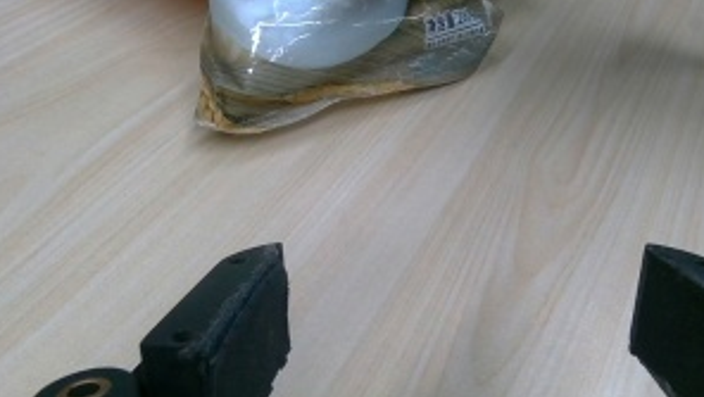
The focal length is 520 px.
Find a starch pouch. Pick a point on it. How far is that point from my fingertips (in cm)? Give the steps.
Where the fingertips would meet: at (460, 279), depth ≈ 11.4 cm
Starch pouch: at (341, 29), depth ≈ 20.1 cm
Forward = object depth - fingertip depth = 20.1 - 11.4 = 8.7 cm
Right of the fingertips ≈ -3.9 cm
Down from the fingertips ≈ -9.2 cm
Total distance = sqrt(forward^2 + right^2 + down^2) = sqrt(8.7^2 + (-3.9)^2 + (-9.2)^2) = 13.2 cm
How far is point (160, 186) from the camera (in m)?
0.183
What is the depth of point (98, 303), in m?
0.155
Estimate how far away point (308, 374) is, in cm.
15.1
